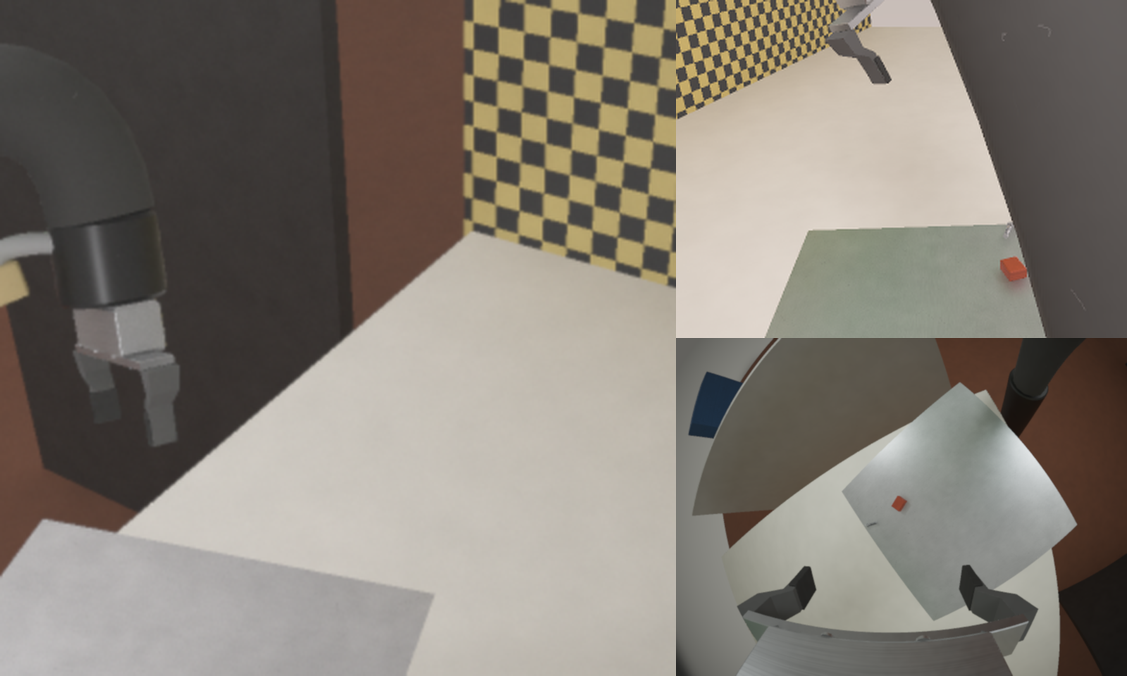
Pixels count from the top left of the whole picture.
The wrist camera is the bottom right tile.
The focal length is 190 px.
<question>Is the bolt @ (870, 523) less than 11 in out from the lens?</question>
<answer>no</answer>
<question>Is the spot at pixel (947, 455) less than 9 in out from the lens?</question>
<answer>no</answer>
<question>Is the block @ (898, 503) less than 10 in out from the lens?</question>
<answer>no</answer>
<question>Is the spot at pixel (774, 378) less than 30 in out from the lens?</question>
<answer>yes</answer>
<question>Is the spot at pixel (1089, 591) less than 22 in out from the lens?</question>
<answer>no</answer>
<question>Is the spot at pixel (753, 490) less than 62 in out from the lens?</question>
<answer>yes</answer>
